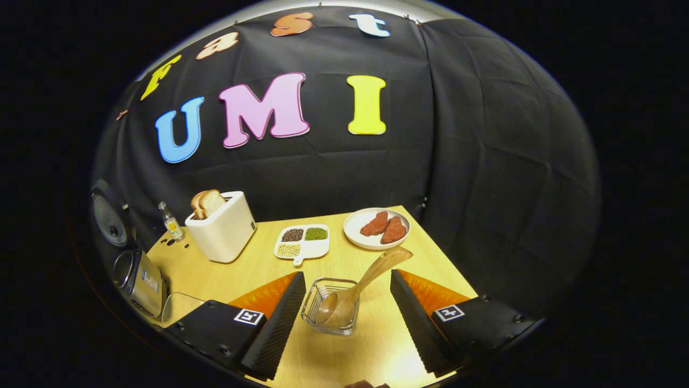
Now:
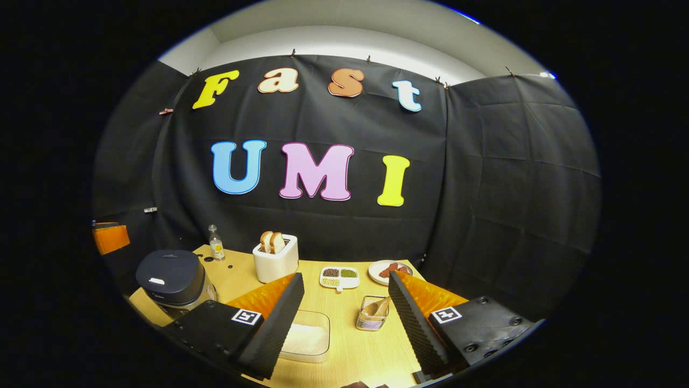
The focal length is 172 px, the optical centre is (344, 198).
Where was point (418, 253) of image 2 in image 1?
[416, 196]
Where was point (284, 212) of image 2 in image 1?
[233, 165]
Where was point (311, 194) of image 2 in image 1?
[259, 135]
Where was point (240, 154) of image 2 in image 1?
[180, 118]
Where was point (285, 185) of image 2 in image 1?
[227, 134]
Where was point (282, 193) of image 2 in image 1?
[226, 143]
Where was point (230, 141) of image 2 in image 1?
[170, 110]
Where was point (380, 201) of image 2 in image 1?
[352, 129]
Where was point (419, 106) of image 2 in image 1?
[386, 33]
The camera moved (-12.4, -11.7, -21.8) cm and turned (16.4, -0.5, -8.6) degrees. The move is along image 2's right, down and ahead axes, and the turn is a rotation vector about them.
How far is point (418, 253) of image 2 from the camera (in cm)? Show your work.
Same point in image 1: (416, 196)
Lens distortion: too large to triangulate
Estimated depth ≈ 100.7 cm
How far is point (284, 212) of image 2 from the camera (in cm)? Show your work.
Same point in image 1: (233, 165)
Lens distortion: too large to triangulate
Estimated depth ≈ 82.2 cm
